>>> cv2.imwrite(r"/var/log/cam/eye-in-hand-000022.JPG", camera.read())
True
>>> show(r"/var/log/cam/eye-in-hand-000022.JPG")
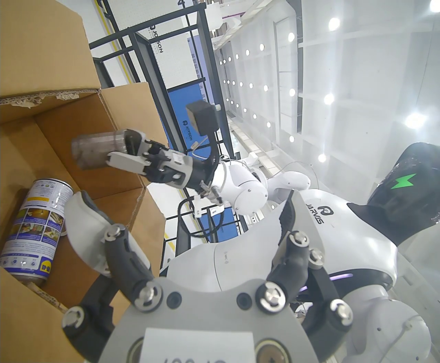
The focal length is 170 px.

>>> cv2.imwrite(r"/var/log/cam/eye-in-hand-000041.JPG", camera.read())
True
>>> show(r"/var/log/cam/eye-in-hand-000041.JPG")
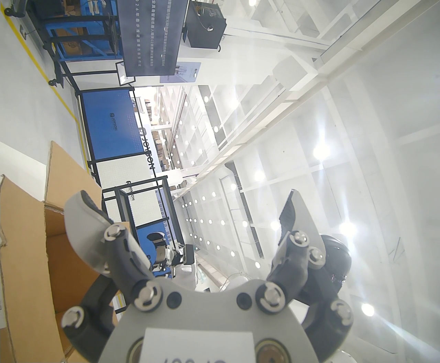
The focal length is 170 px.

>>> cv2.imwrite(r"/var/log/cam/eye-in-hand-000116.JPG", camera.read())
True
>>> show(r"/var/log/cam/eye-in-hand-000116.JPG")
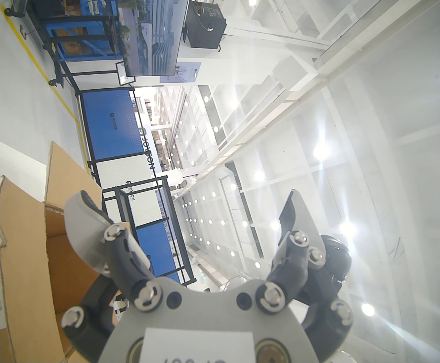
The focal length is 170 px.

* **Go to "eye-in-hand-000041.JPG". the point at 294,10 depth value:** 2974 millimeters
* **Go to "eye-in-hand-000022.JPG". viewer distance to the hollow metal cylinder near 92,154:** 228 millimeters
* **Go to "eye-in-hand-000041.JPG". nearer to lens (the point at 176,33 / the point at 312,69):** the point at 176,33
